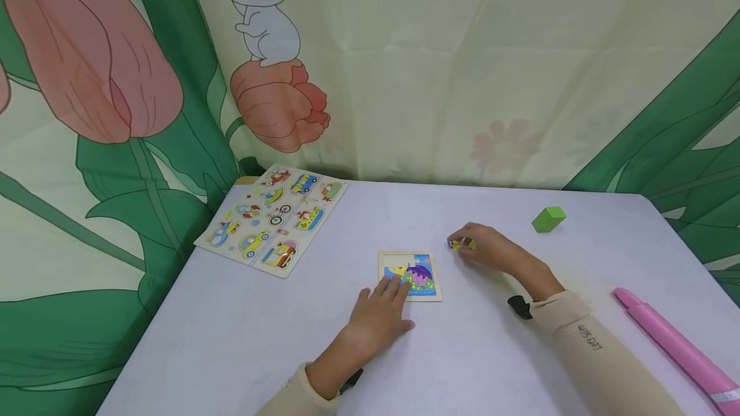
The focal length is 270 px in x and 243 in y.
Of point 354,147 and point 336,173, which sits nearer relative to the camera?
point 354,147

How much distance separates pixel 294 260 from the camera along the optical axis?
532 millimetres

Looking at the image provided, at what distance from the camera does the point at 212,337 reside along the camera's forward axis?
44.7 cm

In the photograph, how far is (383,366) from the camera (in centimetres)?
41.0

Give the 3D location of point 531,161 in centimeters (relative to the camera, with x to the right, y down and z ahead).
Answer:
(39.0, -12.2, 63.8)

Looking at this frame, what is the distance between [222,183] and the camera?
671 millimetres

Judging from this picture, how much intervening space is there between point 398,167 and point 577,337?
505mm

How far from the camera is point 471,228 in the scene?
496 millimetres

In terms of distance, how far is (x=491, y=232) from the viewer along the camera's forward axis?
461 mm

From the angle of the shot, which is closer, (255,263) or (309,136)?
(255,263)

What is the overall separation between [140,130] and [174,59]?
15.8cm

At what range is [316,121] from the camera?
63.6cm

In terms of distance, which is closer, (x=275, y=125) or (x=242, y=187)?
(x=275, y=125)

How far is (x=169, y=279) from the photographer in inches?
21.03

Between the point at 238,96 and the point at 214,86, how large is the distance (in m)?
0.076

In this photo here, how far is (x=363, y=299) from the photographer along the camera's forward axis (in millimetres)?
439

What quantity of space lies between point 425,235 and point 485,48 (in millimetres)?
392

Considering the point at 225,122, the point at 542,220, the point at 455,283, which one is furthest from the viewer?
the point at 225,122

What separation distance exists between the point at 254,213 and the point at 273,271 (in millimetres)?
173

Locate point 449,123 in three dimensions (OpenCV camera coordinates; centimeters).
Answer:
(18.0, -20.5, 58.9)

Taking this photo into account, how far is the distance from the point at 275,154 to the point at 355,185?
0.759 feet

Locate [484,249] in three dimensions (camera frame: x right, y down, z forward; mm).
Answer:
(196, 75, 446)

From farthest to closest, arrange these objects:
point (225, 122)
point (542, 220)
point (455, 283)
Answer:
point (225, 122) > point (542, 220) > point (455, 283)
